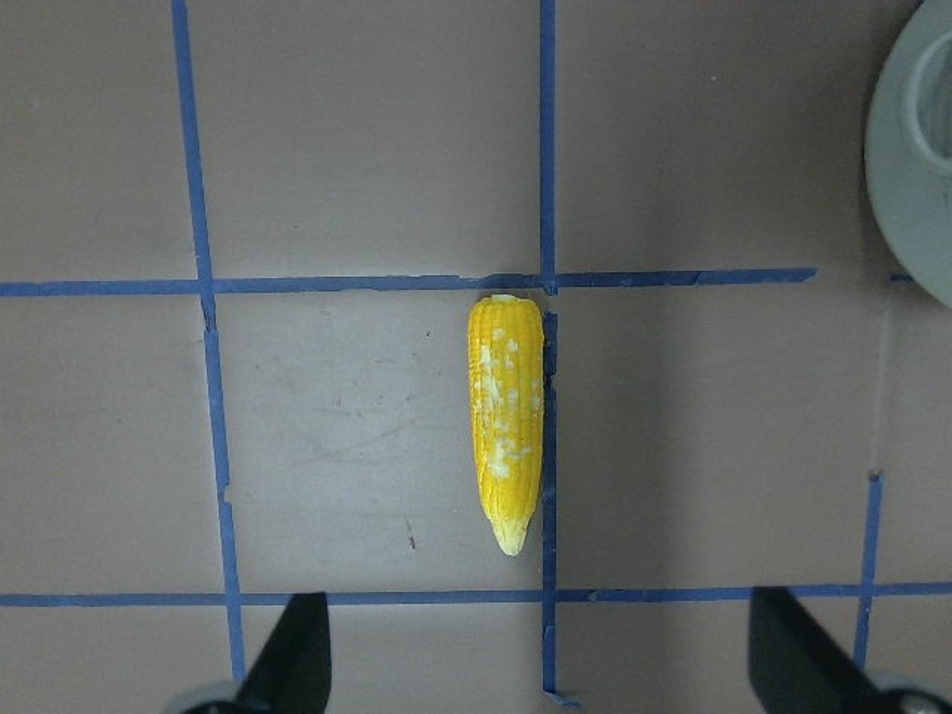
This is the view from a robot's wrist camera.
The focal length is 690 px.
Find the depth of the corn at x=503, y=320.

The depth is 43.2 centimetres.

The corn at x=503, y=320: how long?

Probably 17.7 centimetres.

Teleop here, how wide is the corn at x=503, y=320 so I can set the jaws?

Somewhere near 4.6 centimetres.

